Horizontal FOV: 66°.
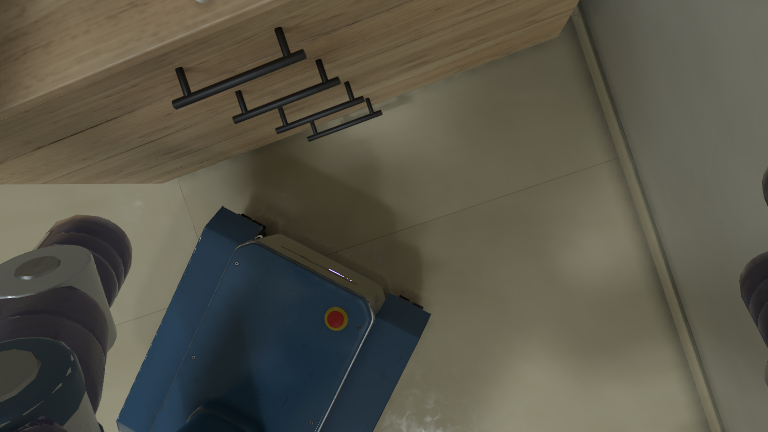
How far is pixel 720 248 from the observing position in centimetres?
94.7

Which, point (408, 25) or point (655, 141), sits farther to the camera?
point (655, 141)

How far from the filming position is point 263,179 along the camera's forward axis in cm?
147.2

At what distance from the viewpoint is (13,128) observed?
2.332ft

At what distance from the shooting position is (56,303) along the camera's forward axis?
0.324 ft

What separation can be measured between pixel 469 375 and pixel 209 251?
2.199 feet

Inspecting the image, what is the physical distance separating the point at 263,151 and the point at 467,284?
59.2cm

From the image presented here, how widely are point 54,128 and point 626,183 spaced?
1.132 metres

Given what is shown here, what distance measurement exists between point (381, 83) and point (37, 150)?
0.598 metres

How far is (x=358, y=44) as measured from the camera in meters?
0.845

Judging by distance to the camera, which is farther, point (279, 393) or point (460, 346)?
point (460, 346)

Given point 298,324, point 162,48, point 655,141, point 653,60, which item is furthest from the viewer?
point 298,324

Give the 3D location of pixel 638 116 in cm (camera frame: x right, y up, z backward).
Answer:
(48.5, 19.0, -113.5)

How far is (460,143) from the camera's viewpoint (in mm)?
1396

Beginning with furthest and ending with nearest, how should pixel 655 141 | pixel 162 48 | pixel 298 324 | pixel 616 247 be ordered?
pixel 616 247 → pixel 298 324 → pixel 655 141 → pixel 162 48

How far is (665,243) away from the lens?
1242 mm

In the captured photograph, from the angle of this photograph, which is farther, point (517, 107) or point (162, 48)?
point (517, 107)

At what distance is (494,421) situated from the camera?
4.662 feet

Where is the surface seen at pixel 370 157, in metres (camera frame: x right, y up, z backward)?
(-0.032, 0.140, -1.429)

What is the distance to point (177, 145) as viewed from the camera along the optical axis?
1.089m

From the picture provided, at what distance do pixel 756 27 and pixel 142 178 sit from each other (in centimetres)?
113.3

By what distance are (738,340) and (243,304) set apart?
91.0 cm

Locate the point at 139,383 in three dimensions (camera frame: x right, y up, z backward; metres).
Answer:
(-0.545, -0.373, -1.329)
